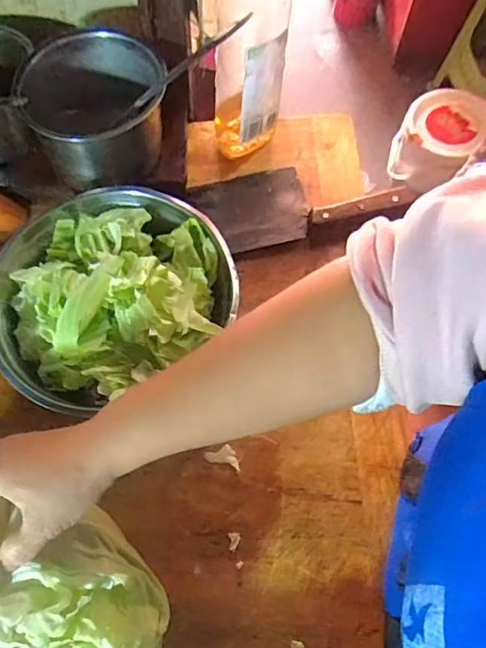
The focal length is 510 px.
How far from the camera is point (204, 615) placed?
404 mm

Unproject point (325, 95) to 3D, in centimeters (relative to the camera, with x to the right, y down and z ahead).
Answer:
(25.8, -73.4, 195.1)

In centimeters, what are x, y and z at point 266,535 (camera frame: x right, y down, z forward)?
(2.2, 19.5, 44.3)

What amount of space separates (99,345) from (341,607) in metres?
0.317

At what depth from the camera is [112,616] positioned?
330mm

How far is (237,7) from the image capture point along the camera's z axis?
55.3 cm

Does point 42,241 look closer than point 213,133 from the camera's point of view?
Yes

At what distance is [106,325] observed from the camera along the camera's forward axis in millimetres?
472

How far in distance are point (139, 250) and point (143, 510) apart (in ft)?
0.861

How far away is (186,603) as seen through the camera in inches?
16.03

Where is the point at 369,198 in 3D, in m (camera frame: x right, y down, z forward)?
(0.131, -0.125, 0.605)

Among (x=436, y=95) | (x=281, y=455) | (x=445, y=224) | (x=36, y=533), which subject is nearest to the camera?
(x=445, y=224)

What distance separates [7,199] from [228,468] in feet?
1.299

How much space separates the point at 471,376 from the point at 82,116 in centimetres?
52.3

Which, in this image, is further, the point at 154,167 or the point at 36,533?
the point at 154,167

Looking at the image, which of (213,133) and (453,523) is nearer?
(453,523)

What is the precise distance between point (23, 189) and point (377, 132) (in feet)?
5.262

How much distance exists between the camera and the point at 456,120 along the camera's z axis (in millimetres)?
1539

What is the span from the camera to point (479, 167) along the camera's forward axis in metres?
1.261

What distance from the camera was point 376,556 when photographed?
17.18 inches

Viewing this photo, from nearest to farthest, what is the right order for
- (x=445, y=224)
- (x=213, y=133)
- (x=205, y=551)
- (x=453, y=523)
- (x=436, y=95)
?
1. (x=453, y=523)
2. (x=445, y=224)
3. (x=205, y=551)
4. (x=213, y=133)
5. (x=436, y=95)

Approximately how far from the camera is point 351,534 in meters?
0.446

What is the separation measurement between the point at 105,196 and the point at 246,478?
316mm
